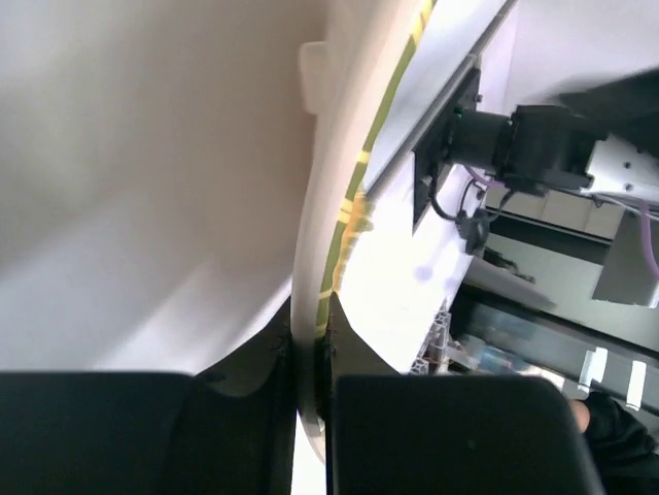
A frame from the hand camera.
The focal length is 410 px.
How far back from the lens is the point at (217, 51) in centimetres?
Answer:
17.0
Checking: how far is the point at (640, 130) from my camera right now in centimetres?
Answer:
16.6
Camera distance of the point at (74, 362) in centimetres?
Answer:
15.9
I want to know how far the point at (326, 282) is from the camera. [centimetres]
Answer:
9.3
the depth at the point at (411, 128) in centimetres?
Answer:
39.4
What's the camera depth reading for the point at (192, 56) in centimetres?
Answer:
16.0
